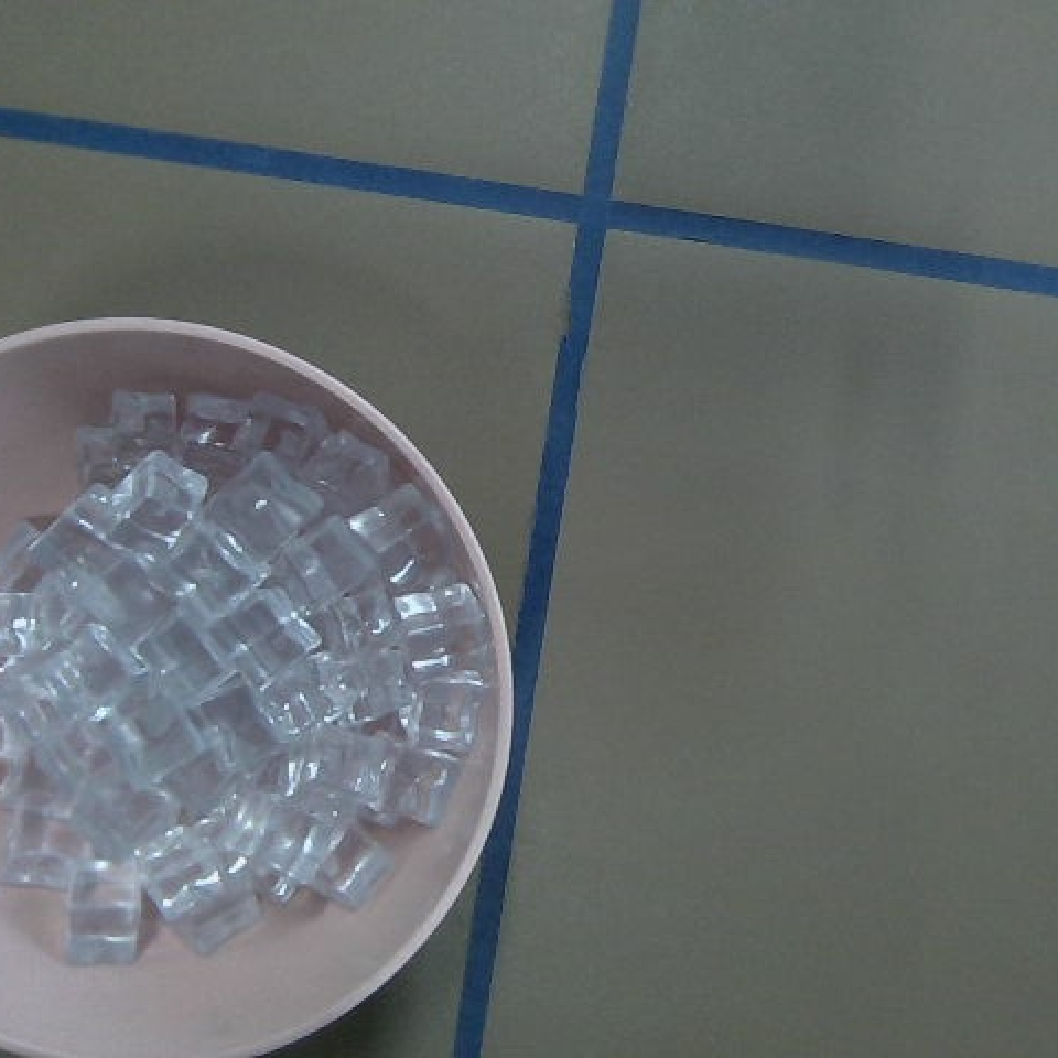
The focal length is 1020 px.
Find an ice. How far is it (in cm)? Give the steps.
Position in the image: (104, 893)
Endpoints: (103, 860), (103, 962)
Size in pixels = 962 - 860 = 102 px
True size ≈ 3.0 cm
Distance = focal length × true size / size in pixels = 1020 × 3.0 / 102 = 30.0 cm
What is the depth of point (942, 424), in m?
0.365
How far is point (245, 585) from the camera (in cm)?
30.6
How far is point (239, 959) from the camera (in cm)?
31.8
